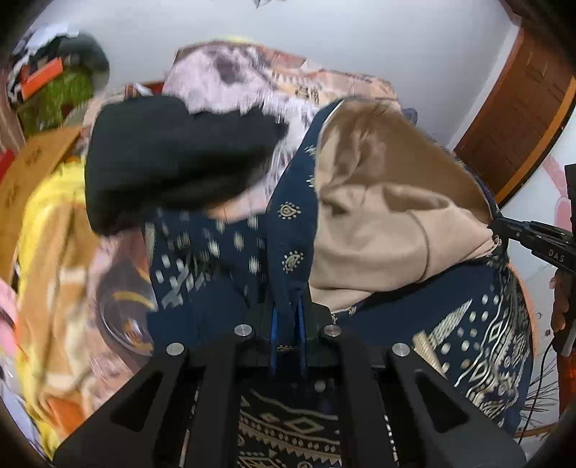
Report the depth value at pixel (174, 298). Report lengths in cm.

18.4 centimetres

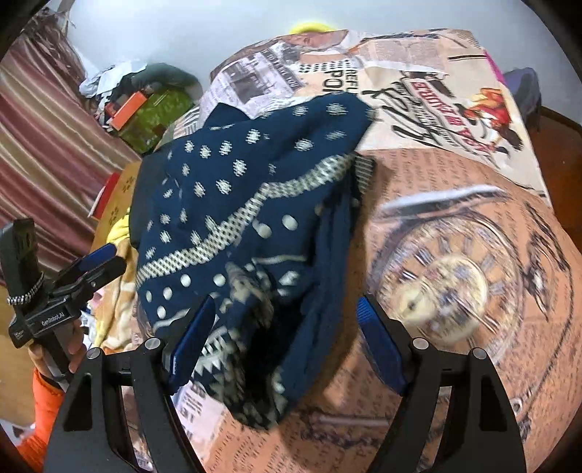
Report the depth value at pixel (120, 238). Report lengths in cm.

41.5 centimetres

